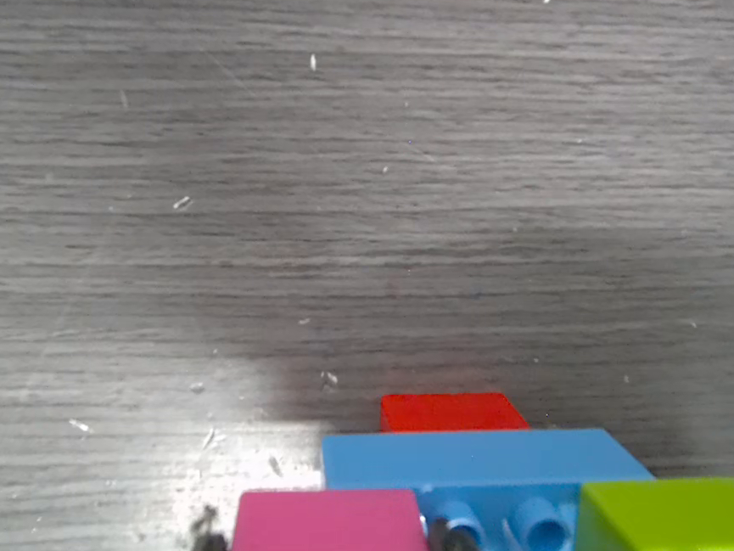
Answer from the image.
Camera-to-point at (62,28) range?
Approximately 11.5 cm

Estimate how far the point at (697,442) lies from the point at (342,224) in the physical scene.
Approximately 10.9 cm

The point at (697,442) and the point at (477,13): which one is nearer to the camera?
The point at (477,13)

Find the distance between the point at (228,475) and the camera.
Approximately 14.1 cm

